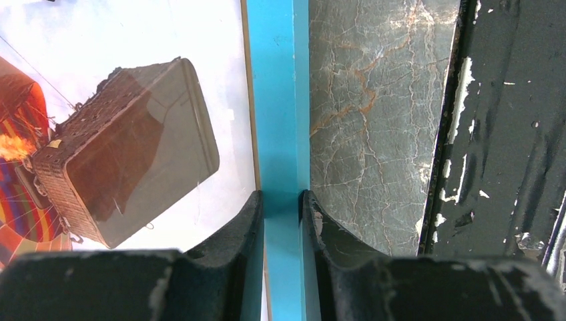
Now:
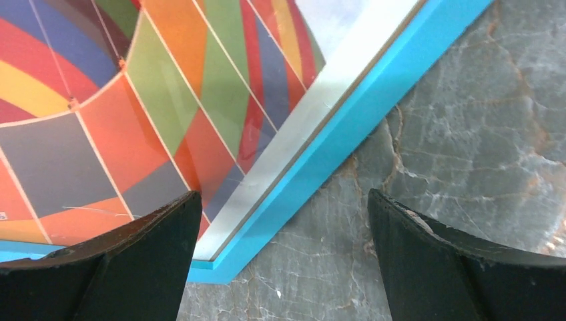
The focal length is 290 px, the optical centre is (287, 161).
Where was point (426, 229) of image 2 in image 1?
on the gripper
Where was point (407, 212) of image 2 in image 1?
on the gripper
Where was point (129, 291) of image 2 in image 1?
on the gripper
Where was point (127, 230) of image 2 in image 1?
on the gripper
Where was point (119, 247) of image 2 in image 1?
on the gripper
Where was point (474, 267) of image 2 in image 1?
on the gripper
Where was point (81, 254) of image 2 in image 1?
on the gripper
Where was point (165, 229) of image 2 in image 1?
on the gripper
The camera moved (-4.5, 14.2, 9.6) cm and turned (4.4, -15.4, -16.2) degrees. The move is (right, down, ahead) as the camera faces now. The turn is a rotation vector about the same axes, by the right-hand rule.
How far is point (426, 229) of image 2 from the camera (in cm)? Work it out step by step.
In image 1: it moves with the camera, so can't triangulate
Estimated depth ~ 9.2 cm
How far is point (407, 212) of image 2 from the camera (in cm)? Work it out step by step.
In image 1: it moves with the camera, so can't triangulate
Estimated depth ~ 10.9 cm
